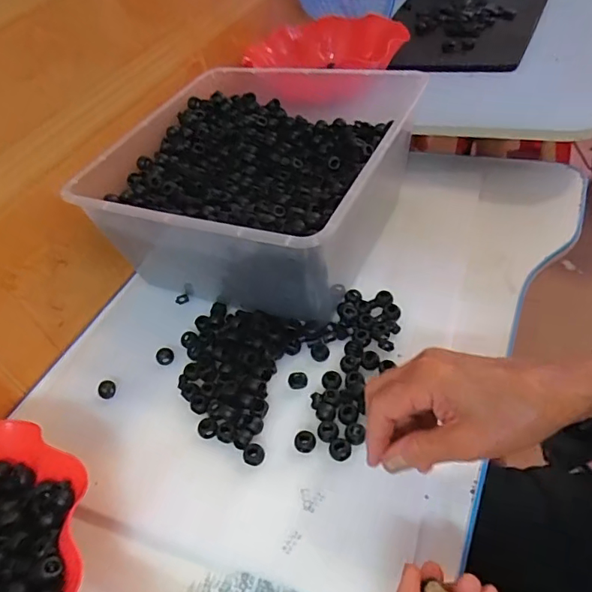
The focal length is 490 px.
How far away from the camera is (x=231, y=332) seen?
49.3 centimetres

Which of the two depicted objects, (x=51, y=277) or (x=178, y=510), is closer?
(x=178, y=510)

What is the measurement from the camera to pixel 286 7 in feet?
2.718

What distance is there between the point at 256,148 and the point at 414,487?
424mm

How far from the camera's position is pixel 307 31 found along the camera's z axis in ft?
2.630

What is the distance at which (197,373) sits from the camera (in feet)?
1.532

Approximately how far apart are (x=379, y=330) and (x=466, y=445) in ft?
0.606

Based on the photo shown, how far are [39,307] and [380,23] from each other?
0.627m

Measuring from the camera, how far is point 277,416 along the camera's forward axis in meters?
0.426

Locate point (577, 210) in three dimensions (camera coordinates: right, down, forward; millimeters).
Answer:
(321, -97, 571)

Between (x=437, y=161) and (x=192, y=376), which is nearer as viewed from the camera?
(x=192, y=376)

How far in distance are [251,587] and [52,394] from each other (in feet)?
0.900

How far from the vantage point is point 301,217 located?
0.458 meters

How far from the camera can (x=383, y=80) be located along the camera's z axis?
575 millimetres

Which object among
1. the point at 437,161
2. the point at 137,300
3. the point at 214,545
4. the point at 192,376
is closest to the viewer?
the point at 214,545

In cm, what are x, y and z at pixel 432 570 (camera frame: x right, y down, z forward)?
(8.3, 16.8, 30.0)

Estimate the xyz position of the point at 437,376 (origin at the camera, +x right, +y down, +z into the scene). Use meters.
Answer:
(0.087, 0.049, 0.303)

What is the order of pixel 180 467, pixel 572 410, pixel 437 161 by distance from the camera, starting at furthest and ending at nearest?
pixel 437 161
pixel 180 467
pixel 572 410

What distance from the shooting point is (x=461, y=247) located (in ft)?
1.811

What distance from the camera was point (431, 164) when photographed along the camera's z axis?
675 millimetres

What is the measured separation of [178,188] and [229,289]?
141mm

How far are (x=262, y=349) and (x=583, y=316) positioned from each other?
4.033 feet
